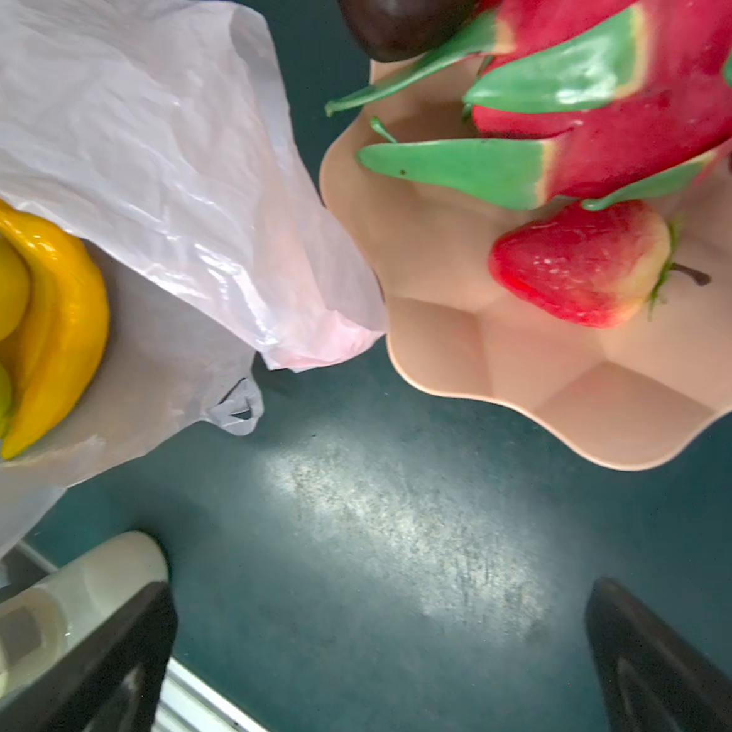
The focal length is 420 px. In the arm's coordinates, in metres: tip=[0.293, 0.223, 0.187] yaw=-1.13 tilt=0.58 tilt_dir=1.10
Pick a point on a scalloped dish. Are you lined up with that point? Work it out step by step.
Scalloped dish: pixel (606, 404)
Where the gripper would land: (478, 449)
Offset right in the picture ≈ 0.062 m
Offset up in the picture ≈ 0.033 m
Picture right, in the arm's axes = (cos(yaw), sin(yaw)) = (cos(-1.13), sin(-1.13)) = (0.427, -0.904)
Picture up, in the arm's axes = (-sin(yaw), cos(yaw)) = (0.904, 0.427)
Move = offset right × picture right + offset up × picture up = 0.062 × (0.427, -0.904) + 0.033 × (0.904, 0.427) = (0.056, -0.042) m
Target = tip + move = (0.293, 0.223) + (0.056, -0.042) = (0.349, 0.181) m
Length of the move = √(0.056² + (-0.042)²) = 0.070 m
Lined up (within 0.02 m)? 0.070 ≥ 0.02, so no
